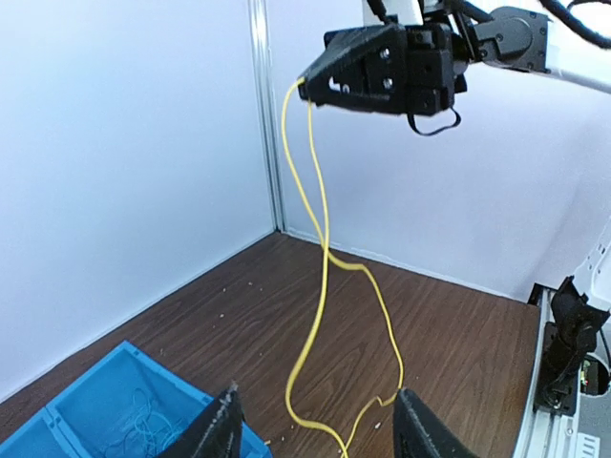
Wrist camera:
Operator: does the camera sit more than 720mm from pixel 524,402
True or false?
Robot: false
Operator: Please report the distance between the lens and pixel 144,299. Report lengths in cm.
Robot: 64.3cm
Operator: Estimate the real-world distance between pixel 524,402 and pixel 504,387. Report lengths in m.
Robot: 0.040m
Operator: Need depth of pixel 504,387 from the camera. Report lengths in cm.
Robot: 38.4cm
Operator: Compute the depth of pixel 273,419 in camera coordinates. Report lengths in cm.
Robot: 39.0cm
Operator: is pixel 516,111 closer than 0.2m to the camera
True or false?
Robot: false
